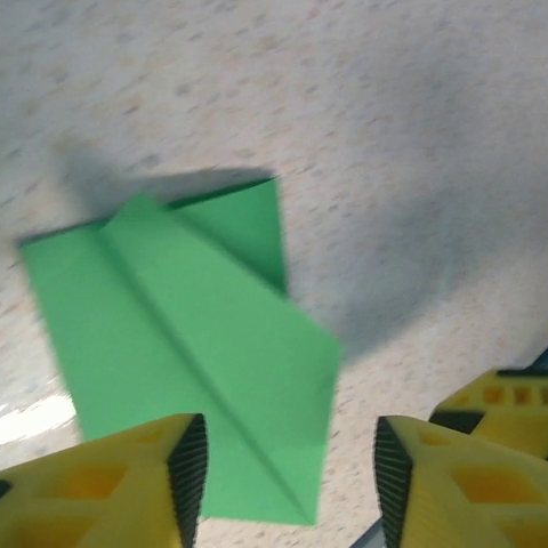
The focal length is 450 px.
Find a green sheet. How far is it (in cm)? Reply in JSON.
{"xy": [171, 319], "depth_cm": 14.8}
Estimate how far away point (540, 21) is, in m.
0.347
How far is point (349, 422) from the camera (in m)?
0.264
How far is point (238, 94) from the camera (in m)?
0.163
